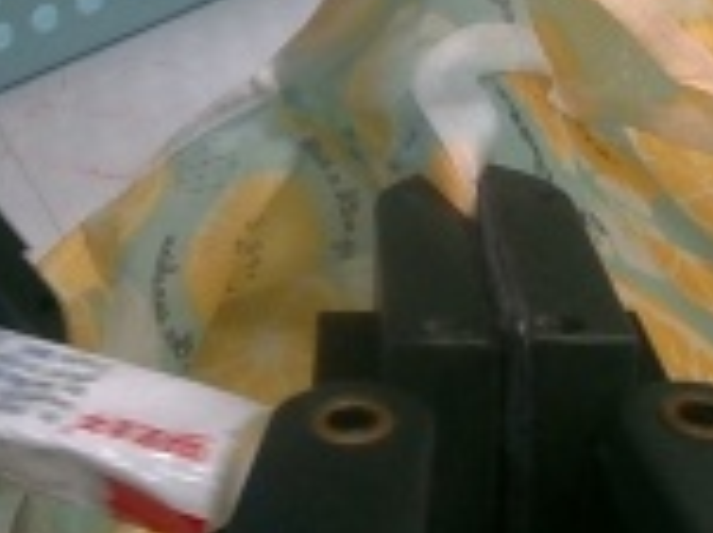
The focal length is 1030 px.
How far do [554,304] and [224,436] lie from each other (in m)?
0.064

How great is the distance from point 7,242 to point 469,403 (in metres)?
0.119

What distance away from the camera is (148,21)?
33.5 centimetres

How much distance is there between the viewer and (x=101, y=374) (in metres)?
0.155

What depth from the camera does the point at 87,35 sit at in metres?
0.324

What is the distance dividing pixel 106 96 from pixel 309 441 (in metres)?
0.270

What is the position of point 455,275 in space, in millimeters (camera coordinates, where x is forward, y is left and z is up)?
(91, -9, -1)

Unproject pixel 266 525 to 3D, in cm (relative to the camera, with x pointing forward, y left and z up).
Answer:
(6.3, 0.5, -1.6)

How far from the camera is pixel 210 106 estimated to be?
0.311 metres

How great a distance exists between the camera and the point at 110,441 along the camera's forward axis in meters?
0.138

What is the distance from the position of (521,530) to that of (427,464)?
0.058 feet

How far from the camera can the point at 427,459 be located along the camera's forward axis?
69 mm

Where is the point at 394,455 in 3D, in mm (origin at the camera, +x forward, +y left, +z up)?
(69, -3, -12)

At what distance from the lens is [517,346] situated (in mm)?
80

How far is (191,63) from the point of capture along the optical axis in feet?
1.079

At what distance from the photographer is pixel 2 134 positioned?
313 millimetres
